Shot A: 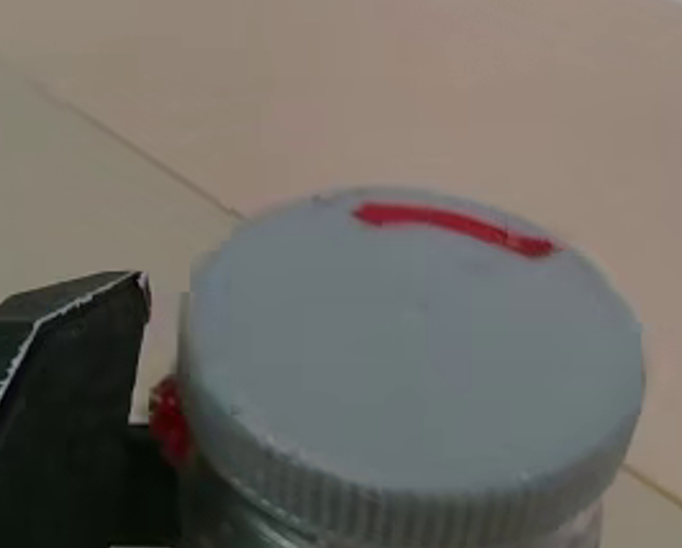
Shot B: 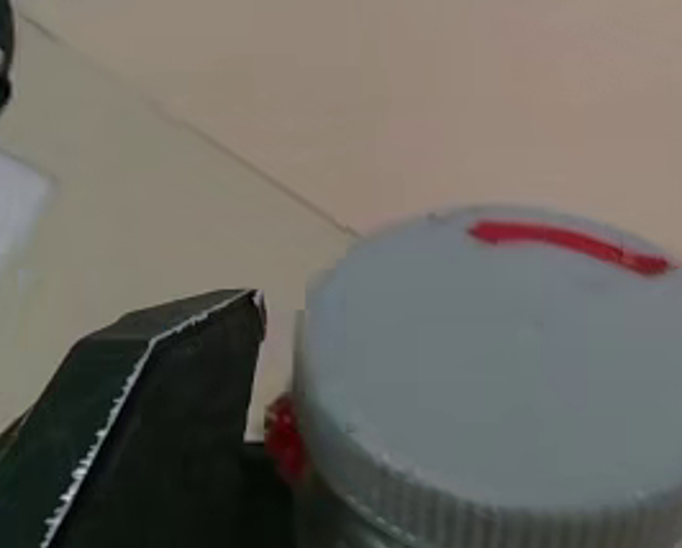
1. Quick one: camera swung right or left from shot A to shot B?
left
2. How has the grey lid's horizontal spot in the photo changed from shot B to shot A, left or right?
left
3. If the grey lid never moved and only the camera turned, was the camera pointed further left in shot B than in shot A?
yes
